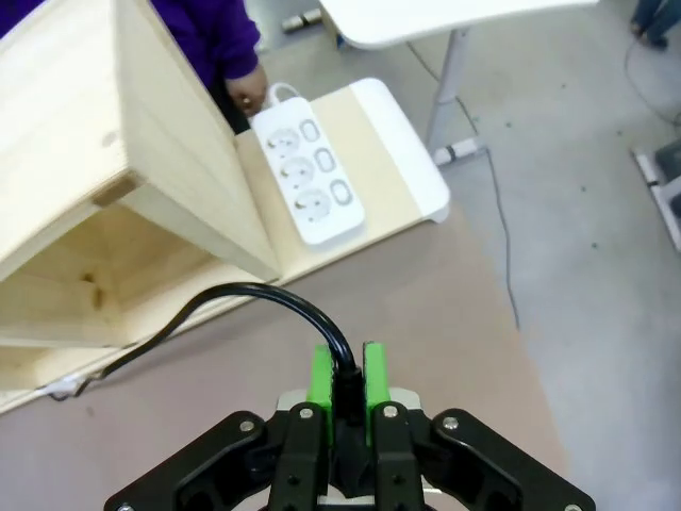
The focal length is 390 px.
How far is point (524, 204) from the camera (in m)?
1.378
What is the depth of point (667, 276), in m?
1.248
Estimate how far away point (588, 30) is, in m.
1.556
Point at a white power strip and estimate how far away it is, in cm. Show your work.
Position in the image: (325, 207)
Edges: (278, 185), (337, 156)
Span in the image = sqrt((337 - 278)^2 + (185 - 156)^2) = 66 px
Actual span: about 6.9 cm
Depth = focal length * actual span / span in the image = 390 * 6.9 / 66 = 40.8 cm
